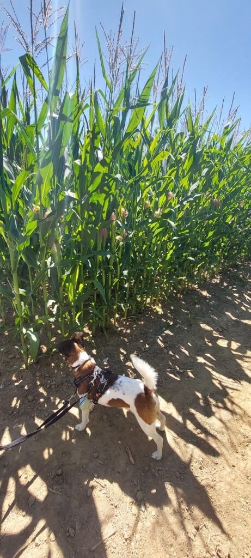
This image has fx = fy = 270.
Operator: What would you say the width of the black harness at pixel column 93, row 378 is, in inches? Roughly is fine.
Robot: Somewhere near 6 in.
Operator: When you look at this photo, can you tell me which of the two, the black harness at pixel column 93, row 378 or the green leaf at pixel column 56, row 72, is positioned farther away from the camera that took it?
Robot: It would be the black harness.
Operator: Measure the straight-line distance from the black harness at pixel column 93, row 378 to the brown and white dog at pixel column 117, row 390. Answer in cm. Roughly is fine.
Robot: 12 cm or so.
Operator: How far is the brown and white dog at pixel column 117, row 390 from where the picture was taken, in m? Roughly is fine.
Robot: 1.16 m, roughly.
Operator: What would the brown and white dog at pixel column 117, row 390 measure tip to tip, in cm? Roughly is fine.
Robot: About 56 cm, I think.
